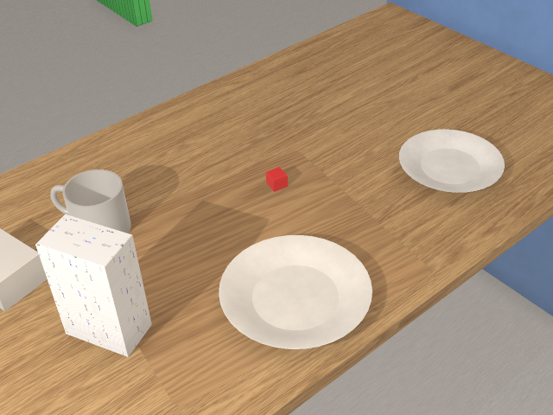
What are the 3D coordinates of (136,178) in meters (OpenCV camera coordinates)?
(-0.242, -0.050, 1.256)

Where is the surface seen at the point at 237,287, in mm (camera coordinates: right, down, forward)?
(-56, 114, 1041)

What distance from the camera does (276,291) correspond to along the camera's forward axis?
104.4cm

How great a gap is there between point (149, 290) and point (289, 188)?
0.306m

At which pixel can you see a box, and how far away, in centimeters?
(96, 284), 88.7 centimeters

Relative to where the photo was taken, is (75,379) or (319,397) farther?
(319,397)

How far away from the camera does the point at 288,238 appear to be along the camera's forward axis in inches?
43.39

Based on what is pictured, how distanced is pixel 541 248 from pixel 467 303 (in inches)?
9.11

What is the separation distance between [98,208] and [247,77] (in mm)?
536

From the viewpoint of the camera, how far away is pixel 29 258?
1.040m

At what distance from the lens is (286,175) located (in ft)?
3.969

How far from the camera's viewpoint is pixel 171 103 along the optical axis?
1430 millimetres

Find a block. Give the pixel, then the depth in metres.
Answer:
[276, 179], 1.203 metres

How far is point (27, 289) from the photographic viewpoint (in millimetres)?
1054

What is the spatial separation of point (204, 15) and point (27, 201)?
198.7cm

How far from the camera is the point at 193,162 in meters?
1.286

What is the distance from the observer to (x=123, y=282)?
0.907 metres

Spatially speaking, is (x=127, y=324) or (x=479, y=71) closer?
(x=127, y=324)

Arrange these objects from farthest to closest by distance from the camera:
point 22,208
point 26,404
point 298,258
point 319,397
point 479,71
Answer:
point 319,397 → point 479,71 → point 22,208 → point 298,258 → point 26,404
